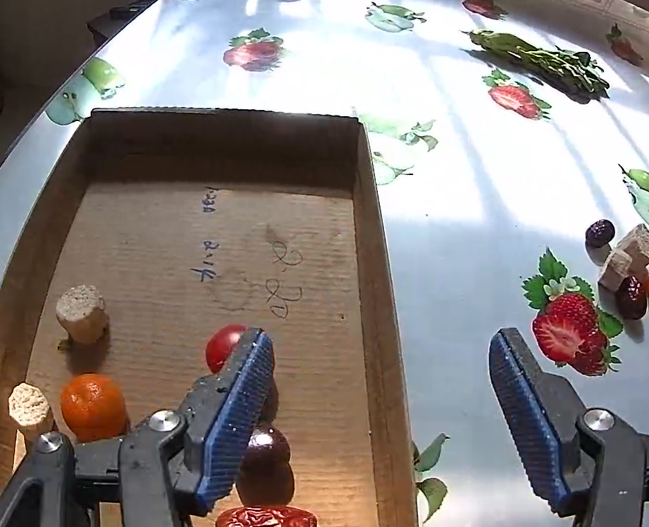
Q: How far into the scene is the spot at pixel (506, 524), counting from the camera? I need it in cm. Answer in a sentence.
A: That's 17.1 cm.
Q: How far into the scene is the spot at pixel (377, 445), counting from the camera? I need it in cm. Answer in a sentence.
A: That's 18.8 cm.
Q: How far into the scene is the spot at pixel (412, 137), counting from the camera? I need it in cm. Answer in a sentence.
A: That's 32.2 cm.
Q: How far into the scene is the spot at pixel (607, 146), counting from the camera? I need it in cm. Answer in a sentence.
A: That's 35.0 cm.
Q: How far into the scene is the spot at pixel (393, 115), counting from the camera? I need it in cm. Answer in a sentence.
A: That's 33.7 cm.
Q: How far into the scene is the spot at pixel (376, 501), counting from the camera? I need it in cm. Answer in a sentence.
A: That's 17.8 cm.
